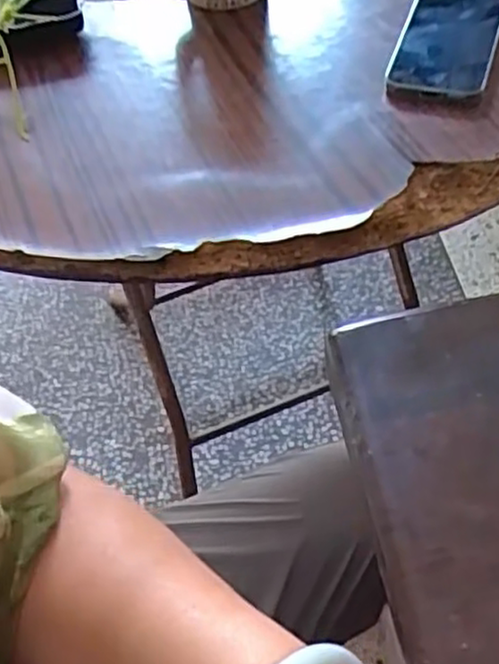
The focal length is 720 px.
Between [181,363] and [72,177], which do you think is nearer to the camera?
[72,177]

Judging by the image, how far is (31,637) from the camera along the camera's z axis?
0.935 ft

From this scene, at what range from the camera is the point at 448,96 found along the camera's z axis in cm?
57.3

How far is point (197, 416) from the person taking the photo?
134.1 centimetres

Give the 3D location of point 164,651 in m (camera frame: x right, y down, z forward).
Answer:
(-0.031, 0.116, 0.257)

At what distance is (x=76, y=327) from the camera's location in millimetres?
1510

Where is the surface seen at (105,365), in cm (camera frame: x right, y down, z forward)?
(-28.1, 6.8, 142.0)

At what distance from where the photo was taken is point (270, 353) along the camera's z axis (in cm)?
141.4

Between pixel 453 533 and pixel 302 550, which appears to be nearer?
pixel 453 533

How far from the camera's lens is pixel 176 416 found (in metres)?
1.11

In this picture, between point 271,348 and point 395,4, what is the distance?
2.723ft

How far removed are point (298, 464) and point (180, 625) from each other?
34.3 cm

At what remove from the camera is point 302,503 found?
1.832ft

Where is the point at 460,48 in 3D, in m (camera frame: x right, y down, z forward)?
(0.177, -0.237, 0.605)

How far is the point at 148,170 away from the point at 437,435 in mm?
324

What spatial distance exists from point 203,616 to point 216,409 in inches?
42.28

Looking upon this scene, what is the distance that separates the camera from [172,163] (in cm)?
56.0

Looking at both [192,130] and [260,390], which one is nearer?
[192,130]

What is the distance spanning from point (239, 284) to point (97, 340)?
0.32 m

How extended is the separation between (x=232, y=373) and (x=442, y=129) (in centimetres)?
88.3

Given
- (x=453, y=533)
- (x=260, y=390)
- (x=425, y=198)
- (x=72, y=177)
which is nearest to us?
(x=453, y=533)

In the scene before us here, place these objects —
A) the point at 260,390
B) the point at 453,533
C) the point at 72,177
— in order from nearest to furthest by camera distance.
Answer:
the point at 453,533
the point at 72,177
the point at 260,390

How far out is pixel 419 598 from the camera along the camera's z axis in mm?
297
